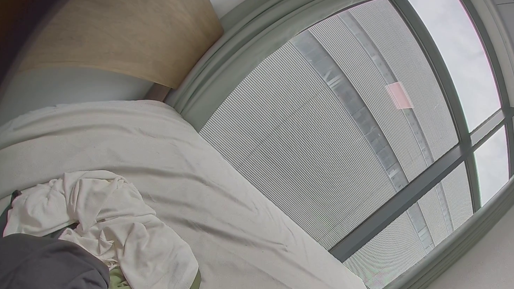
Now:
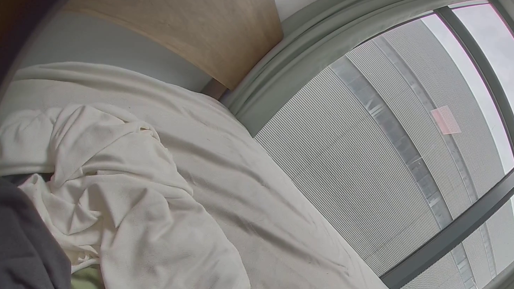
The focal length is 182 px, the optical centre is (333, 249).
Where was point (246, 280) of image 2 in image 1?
[195, 263]
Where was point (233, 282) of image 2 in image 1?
[187, 264]
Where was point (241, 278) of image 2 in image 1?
[192, 262]
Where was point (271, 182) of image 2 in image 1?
[214, 179]
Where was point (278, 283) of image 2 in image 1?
[219, 262]
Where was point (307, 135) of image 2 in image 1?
[249, 124]
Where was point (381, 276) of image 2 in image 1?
[331, 248]
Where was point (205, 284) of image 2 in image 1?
[172, 267]
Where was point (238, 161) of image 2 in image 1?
[184, 167]
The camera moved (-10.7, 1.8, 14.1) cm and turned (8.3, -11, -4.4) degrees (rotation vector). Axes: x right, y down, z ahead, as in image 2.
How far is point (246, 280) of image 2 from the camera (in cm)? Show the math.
Match in image 1: (195, 263)
Lens distortion: too large to triangulate
Depth ~ 20.2 cm
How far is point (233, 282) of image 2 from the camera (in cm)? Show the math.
Match in image 1: (187, 264)
Lens distortion: too large to triangulate
Depth ~ 17.5 cm
